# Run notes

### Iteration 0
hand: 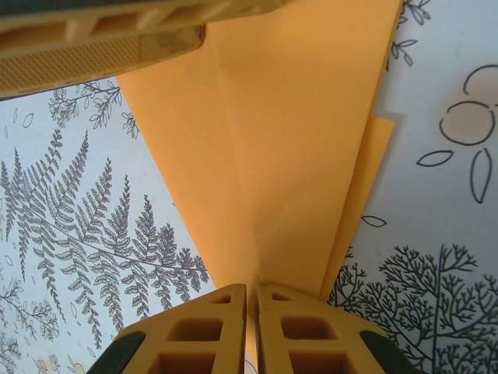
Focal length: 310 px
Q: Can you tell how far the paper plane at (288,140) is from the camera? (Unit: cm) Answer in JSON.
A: {"value_cm": 8.1}

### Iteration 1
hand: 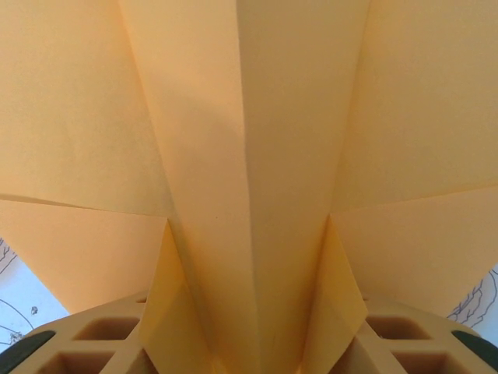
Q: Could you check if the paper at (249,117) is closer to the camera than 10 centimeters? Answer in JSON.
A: {"value": true}
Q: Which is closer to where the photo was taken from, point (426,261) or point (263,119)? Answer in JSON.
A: {"value": "point (263,119)"}
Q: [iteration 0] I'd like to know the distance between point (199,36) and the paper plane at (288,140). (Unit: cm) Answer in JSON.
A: {"value_cm": 4.3}
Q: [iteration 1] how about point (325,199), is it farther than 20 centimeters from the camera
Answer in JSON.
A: {"value": false}
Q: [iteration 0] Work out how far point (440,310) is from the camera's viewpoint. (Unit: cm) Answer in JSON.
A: {"value_cm": 7.0}
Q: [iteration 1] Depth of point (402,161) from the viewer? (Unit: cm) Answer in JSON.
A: {"value_cm": 7.8}
